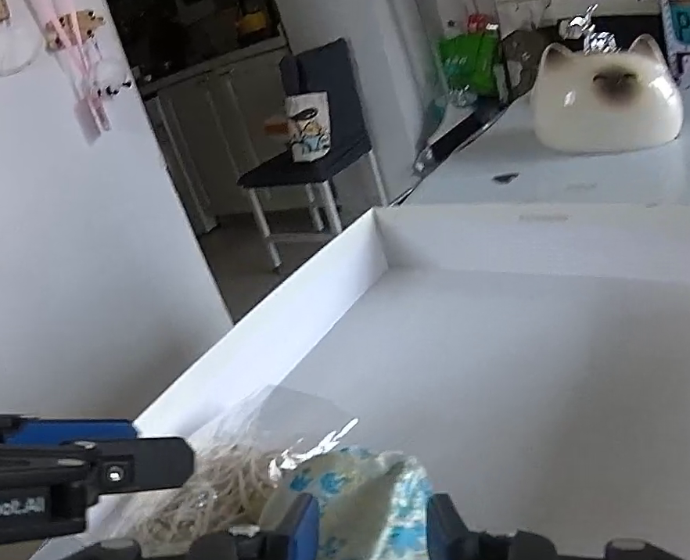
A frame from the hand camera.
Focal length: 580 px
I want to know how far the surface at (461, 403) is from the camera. 29.5 cm
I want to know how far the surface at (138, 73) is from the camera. 302.6 cm
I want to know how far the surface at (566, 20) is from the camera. 176.2 cm
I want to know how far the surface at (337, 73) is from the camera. 204.2 cm
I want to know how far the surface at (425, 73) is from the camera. 231.4 cm
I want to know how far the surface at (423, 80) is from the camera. 230.4 cm
